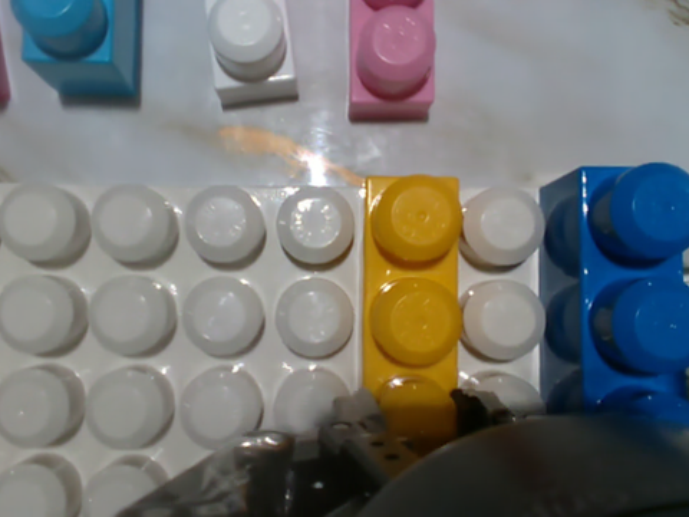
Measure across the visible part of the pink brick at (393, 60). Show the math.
Physical size ≈ 2.9 cm
Opposite edges: (350, 60), (432, 60)
Apparent size = 432 - 350 = 82 px
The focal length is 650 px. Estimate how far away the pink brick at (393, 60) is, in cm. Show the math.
Distance from the camera = focal length * physical size / apparent size = 650 * 2.9 / 82 = 23.0 cm
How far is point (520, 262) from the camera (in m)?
0.235
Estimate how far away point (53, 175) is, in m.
0.263
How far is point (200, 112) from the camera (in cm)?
26.3
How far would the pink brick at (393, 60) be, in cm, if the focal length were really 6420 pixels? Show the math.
Distance from the camera = focal length * physical size / apparent size = 6420 * 2.9 / 82 = 227.0 cm
